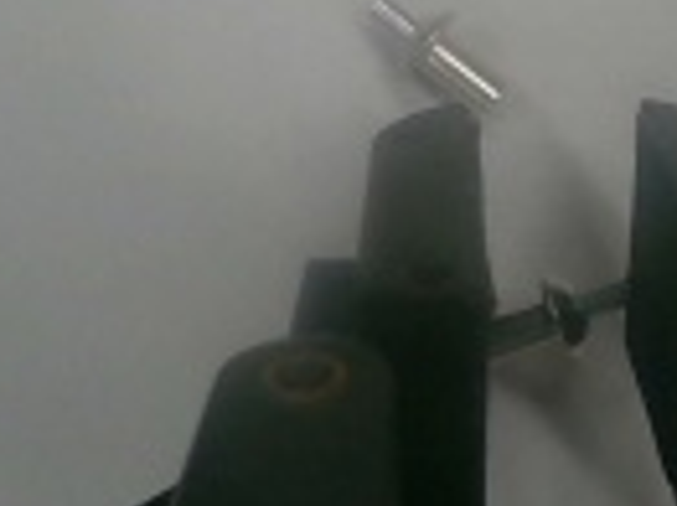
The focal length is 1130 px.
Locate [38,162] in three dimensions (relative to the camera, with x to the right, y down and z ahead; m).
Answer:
(-0.034, -0.011, 0.131)

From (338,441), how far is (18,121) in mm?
79

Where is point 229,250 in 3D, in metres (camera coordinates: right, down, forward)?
(-0.012, -0.001, 0.126)

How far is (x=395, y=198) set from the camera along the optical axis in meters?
0.088

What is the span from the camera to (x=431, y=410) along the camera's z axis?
0.256 ft

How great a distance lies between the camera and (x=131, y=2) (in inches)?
5.23

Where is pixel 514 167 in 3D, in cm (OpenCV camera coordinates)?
(2.0, -1.0, 12.3)

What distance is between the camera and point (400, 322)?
0.254ft

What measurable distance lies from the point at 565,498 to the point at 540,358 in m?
0.014

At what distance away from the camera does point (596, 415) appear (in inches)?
4.63

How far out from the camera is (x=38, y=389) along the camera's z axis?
4.98 inches

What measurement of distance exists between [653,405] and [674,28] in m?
0.050

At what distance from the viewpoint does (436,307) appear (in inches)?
3.02

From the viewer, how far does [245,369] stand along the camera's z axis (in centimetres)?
7.5

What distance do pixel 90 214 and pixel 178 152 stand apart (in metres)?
0.012

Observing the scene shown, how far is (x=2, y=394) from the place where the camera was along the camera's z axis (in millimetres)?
127
